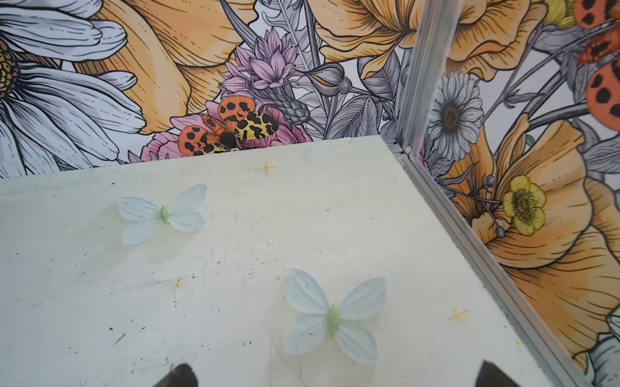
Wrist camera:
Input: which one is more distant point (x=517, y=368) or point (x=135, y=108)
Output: Point (x=135, y=108) is the more distant one.
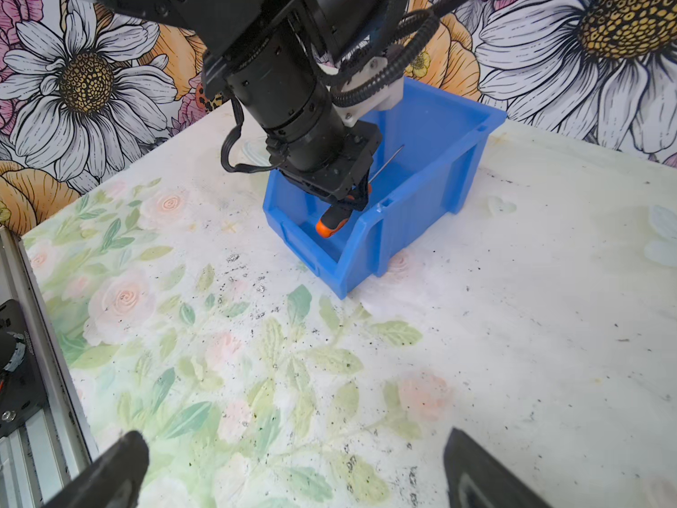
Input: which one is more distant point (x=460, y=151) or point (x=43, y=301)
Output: Point (x=43, y=301) is the more distant one.
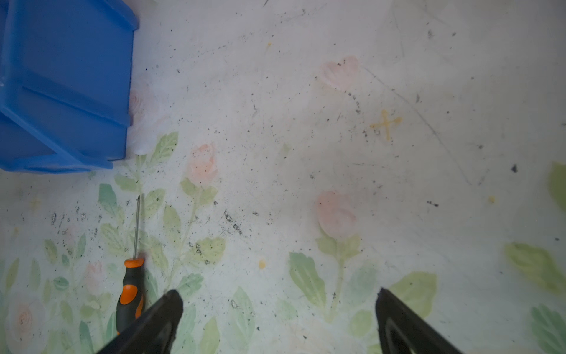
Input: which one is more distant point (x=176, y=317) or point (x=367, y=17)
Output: Point (x=367, y=17) is the more distant one.
